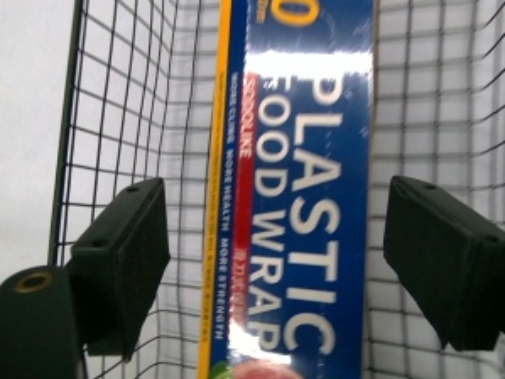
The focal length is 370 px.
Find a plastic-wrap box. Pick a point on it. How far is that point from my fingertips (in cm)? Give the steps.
Where the fingertips would meet: pixel (275, 197), depth ≈ 11.2 cm
Plastic-wrap box: pixel (294, 176), depth ≈ 11.1 cm
Forward = object depth - fingertip depth = 11.1 - 11.2 = -0.1 cm
Right of the fingertips ≈ 0.6 cm
Down from the fingertips ≈ -0.6 cm
Straight-line distance = √(forward² + right² + down²) = √((-0.1)² + 0.6² + (-0.6)²) = 0.9 cm
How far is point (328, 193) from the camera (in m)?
0.108
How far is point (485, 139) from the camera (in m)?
0.148
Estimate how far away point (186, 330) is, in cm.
17.8
